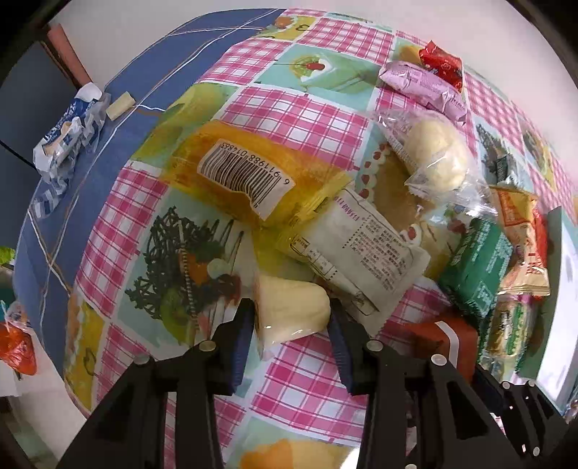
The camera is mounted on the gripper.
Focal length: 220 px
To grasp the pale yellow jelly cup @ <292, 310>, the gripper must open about 3.5 cm.
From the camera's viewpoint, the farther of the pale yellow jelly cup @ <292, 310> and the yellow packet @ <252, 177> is the yellow packet.
